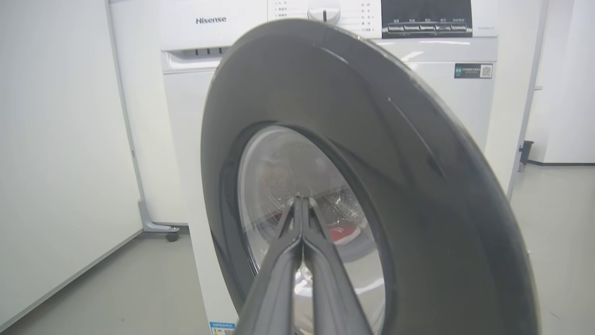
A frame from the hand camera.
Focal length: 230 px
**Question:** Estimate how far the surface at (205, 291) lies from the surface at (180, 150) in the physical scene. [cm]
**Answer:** 29.4 cm

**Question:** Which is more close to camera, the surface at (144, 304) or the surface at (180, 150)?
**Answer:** The surface at (180, 150)

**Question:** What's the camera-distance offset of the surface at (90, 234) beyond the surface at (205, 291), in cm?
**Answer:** 27.4 cm

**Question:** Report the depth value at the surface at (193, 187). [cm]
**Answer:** 40.7 cm

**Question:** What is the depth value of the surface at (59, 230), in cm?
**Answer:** 65.1 cm

